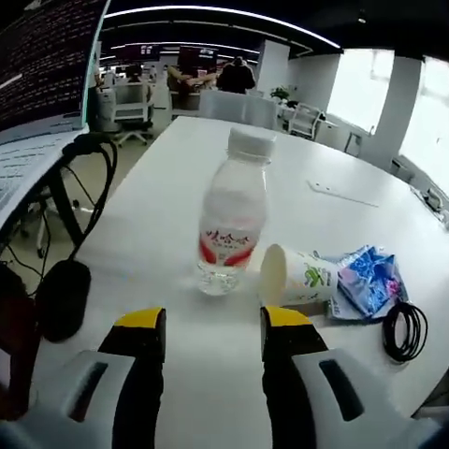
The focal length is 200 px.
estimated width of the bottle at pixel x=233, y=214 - 47 millimeters
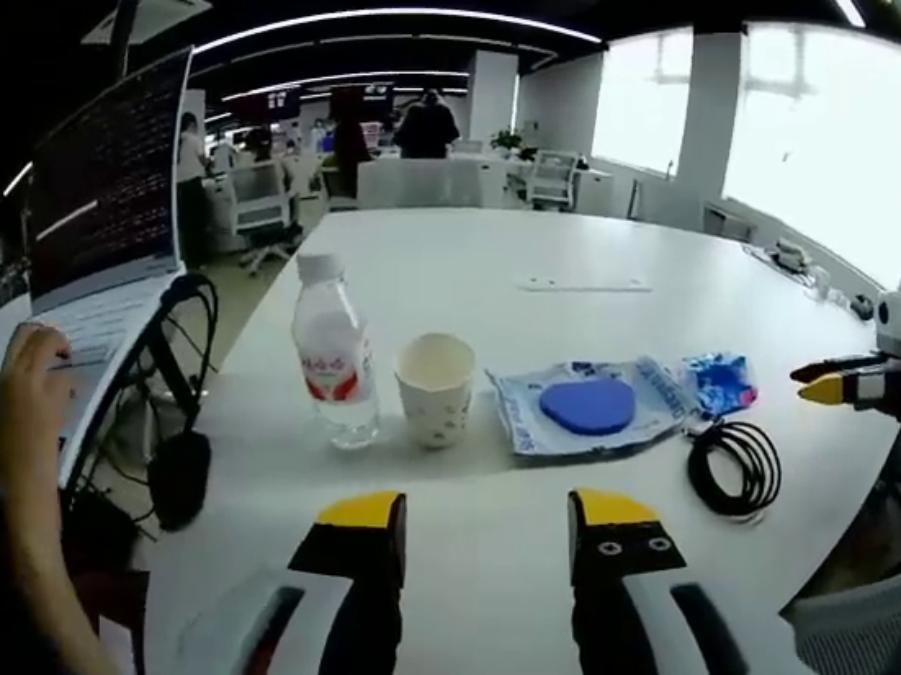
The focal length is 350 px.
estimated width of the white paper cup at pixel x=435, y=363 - 53 millimeters
